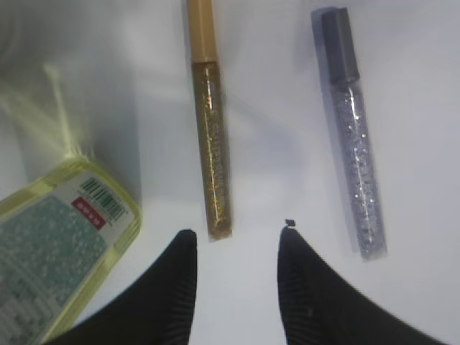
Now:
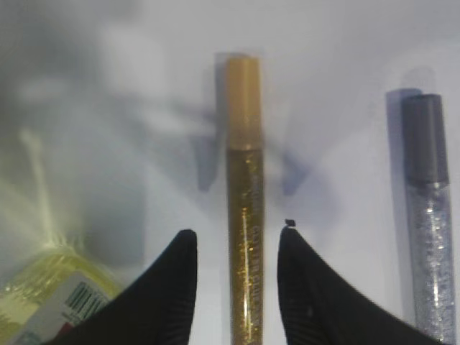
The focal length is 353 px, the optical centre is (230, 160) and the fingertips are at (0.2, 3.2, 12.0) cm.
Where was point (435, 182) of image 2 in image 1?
[347, 77]
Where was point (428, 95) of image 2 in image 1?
[339, 9]
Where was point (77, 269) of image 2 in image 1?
[89, 170]
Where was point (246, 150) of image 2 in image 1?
[205, 62]
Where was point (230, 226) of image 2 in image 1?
[198, 127]
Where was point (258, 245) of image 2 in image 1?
[218, 140]
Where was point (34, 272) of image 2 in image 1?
[57, 171]
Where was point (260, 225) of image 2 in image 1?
[220, 124]
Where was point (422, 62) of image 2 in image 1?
out of view
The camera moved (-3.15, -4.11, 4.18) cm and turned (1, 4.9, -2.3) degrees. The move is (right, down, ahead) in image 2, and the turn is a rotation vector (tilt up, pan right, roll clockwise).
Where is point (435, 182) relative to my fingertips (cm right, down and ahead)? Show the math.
Same point in image 1: (347, 77)
Lens distortion: small
Corrected for the turn = (347, 77) rotated by (-1, -4.9, 2.3) degrees = (317, 89)
Disparity in x = 317 - 435 = -118 px
Pixels from centre = 317 - 230 = 87 px
Depth = (focal length * move right - pixels from centre * move ahead) / disparity = (353 * (-3.15) - 87 * 4.18) / (-118) = (-1111.95 - 363.66) / (-118) = -1475.61 / (-118) = 12.5 cm
Right of the camera = (x - centre x) * depth / focal length = (435 - 230) * 12.5 / 353 = 7.3 cm
Down from the camera = (y - centre y) * depth / focal length = (182 - 160) * 12.5 / 353 = 0.8 cm
From the fingertips = (right, down, depth) - fingertips = (7.3, 0.8, 12.5) - (0.2, 3.2, 12.0) = (7.1, -2.4, 0.5) cm
Would closing now pinch that exact spot? no
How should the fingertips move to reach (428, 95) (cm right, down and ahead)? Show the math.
Same point in image 1: (339, 9)
Lens distortion: small
Corrected for the turn = (339, 9) rotated by (-1, -4.9, 2.3) degrees = (312, 23)
Disparity in x = 312 - 428 = -116 px
Pixels from centre = 312 - 230 = 82 px
Depth = (focal length * move right - pixels from centre * move ahead) / disparity = (353 * (-3.15) - 82 * 4.18) / (-116) = (-1111.95 - 342.76) / (-116) = -1454.71 / (-116) = 12.5 cm
Right of the camera = (x - centre x) * depth / focal length = (428 - 230) * 12.5 / 353 = 7.0 cm
Down from the camera = (y - centre y) * depth / focal length = (95 - 160) * 12.5 / 353 = -2.3 cm
From the fingertips = (right, down, depth) - fingertips = (7.0, -2.3, 12.5) - (0.2, 3.2, 12.0) = (6.8, -5.5, 0.5) cm
Would closing now pinch that exact spot? no
